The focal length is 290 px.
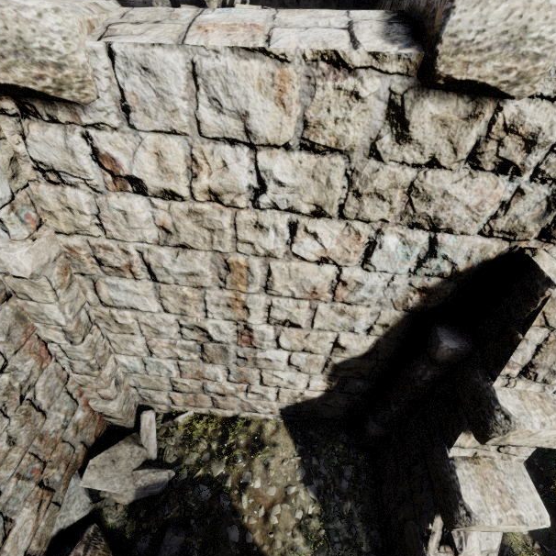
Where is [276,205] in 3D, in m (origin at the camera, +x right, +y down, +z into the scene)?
(-0.01, -0.56, 2.26)

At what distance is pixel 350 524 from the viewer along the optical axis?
4170 millimetres

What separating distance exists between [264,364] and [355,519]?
274 centimetres

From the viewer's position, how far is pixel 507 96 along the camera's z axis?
165cm

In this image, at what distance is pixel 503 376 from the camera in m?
2.43

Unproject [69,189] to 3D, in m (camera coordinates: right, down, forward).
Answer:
(-1.60, -0.68, 2.28)

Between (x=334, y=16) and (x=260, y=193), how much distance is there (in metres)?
1.17

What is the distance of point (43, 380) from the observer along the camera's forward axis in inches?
123

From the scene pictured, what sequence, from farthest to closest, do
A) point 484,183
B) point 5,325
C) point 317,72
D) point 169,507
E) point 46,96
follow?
point 169,507, point 5,325, point 484,183, point 46,96, point 317,72

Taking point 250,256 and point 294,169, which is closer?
point 294,169

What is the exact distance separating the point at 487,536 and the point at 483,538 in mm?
52

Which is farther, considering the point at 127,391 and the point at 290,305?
the point at 127,391

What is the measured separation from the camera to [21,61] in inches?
66.1

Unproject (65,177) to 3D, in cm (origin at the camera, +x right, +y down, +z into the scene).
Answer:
(-158, -75, 222)

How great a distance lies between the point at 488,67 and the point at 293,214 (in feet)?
4.54

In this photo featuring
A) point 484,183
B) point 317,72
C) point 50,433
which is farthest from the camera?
point 50,433

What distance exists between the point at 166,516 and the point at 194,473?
599mm

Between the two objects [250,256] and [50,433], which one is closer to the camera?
[250,256]

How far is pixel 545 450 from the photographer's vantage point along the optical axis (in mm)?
4747

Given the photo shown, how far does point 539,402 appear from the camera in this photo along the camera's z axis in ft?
7.89

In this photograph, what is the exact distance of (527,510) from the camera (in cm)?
262

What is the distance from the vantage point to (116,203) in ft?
7.67

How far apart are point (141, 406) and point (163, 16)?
16.9 ft
